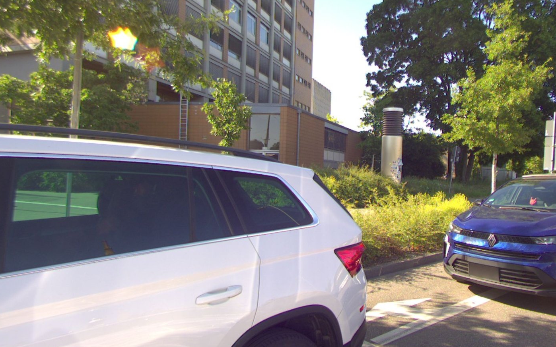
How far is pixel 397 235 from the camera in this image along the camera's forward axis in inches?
291

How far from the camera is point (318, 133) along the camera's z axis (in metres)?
27.5

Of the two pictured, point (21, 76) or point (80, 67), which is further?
point (21, 76)

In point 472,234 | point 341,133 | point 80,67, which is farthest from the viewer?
point 341,133

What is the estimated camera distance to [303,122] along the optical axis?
25.0 metres

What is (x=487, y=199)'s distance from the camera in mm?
5915

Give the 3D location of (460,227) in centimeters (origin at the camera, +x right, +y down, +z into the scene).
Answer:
(242, 69, 505)

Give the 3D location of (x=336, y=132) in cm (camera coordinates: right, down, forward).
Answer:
(472, -320, 3132)

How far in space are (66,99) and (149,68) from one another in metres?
20.0

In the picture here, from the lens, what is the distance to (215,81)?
5.05 metres

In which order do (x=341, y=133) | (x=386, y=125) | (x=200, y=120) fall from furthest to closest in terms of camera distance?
(x=341, y=133) > (x=200, y=120) > (x=386, y=125)

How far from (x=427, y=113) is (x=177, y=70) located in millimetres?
32334

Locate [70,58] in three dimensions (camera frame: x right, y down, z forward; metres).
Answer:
(-2.12, -1.14, 4.26)

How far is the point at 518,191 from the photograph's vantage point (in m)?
6.47

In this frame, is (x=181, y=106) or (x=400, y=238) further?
(x=181, y=106)

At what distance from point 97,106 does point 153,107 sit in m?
5.38

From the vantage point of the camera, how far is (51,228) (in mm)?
2671

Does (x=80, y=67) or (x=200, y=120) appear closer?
(x=80, y=67)

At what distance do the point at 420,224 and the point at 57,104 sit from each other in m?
19.8

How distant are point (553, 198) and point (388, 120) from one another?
1145 cm

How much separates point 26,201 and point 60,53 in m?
3.27

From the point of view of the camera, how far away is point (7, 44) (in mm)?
4316

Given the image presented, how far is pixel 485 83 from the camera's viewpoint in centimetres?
1054
